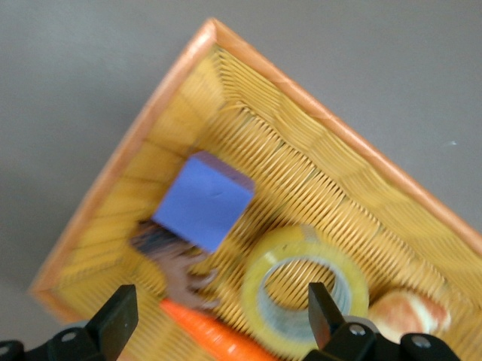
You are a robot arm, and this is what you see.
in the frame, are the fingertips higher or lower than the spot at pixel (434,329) In the frame, the fingertips appear higher than the spot at pixel (434,329).
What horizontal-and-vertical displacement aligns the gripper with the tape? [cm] Go 4.9 cm to the right and 9.2 cm down.
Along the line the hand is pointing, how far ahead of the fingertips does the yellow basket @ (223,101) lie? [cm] About 11.8 cm, forward only.
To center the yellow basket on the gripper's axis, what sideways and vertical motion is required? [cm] Translate 0.6 cm to the left and 12.0 cm up.
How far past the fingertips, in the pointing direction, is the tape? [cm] Around 9.9 cm to go.
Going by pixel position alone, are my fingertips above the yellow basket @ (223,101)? No.
